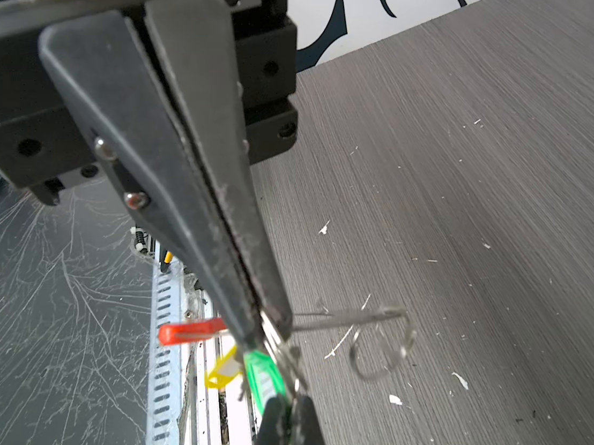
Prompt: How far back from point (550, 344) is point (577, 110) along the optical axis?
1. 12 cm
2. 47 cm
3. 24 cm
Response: 1. 12 cm

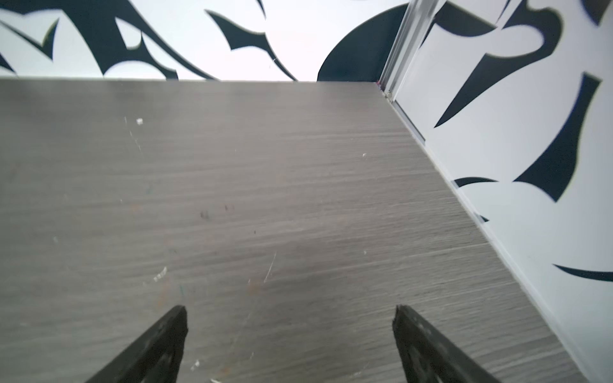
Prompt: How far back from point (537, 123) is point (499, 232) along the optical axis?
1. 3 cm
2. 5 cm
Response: 2. 5 cm

